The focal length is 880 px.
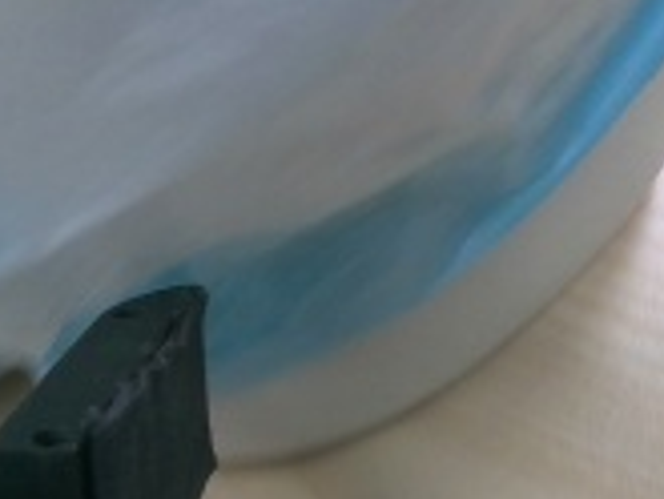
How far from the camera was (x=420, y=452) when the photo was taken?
0.494 ft

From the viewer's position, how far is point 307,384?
14.7 centimetres

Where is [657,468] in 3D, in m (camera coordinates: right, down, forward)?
(0.057, 0.038, 0.149)

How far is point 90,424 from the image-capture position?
71 mm

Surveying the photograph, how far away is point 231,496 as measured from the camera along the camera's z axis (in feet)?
0.47

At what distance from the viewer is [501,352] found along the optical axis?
0.545 ft

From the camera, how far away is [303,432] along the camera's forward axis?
0.15 m

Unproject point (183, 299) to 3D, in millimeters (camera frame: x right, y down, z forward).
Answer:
(-16, 5, 95)

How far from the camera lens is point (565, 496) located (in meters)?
0.14

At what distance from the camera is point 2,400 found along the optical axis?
0.15 metres

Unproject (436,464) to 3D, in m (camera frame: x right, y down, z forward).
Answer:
(0.018, 0.037, 0.149)

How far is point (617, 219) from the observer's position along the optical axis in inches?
7.42

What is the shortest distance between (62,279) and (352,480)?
0.07 m

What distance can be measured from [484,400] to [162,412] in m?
0.09
